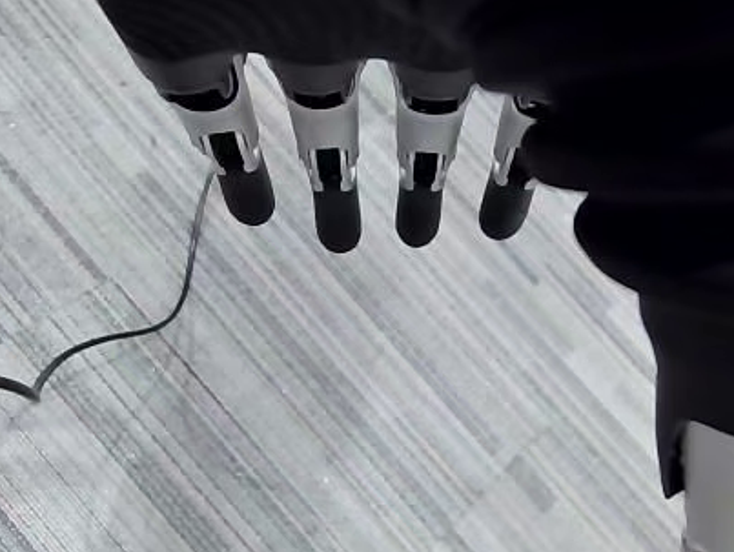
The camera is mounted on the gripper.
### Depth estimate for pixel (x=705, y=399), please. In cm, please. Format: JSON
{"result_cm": 5.9}

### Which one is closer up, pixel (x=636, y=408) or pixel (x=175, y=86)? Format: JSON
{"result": "pixel (x=175, y=86)"}

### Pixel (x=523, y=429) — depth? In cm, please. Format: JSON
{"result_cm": 63.7}

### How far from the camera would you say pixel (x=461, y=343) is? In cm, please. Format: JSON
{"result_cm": 66.8}

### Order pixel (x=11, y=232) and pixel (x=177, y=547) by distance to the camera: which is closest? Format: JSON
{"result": "pixel (x=177, y=547)"}

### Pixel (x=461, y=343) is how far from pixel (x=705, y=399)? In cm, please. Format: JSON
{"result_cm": 61.7}

